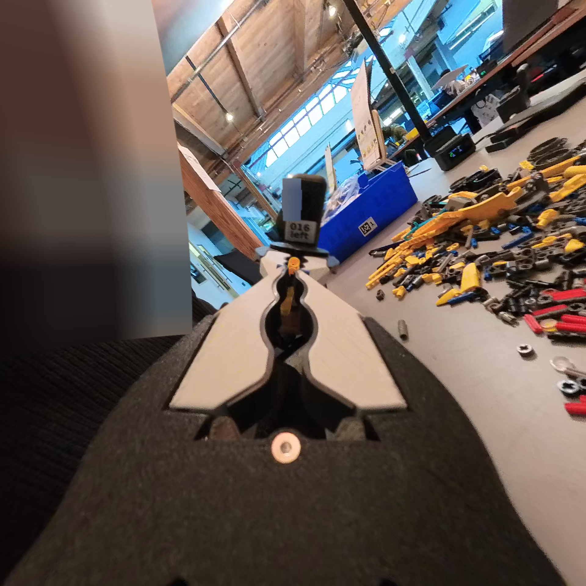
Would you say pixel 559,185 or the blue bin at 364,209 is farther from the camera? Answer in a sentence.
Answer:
Of pixel 559,185 and the blue bin at 364,209, the camera is farther from the blue bin at 364,209.
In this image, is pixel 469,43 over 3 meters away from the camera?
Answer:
Yes.
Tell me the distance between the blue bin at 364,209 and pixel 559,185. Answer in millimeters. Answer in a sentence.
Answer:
The 3D distance between the blue bin at 364,209 and pixel 559,185 comes to 359 millimeters.
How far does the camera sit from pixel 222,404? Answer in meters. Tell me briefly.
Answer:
Pixel 222,404 has a depth from the camera of 0.064 meters.
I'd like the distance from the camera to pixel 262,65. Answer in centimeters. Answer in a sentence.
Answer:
Relative to the camera, pixel 262,65 sits at a depth of 452.9 centimeters.
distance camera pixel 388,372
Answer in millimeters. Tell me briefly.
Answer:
Pixel 388,372 sits 73 millimeters from the camera.
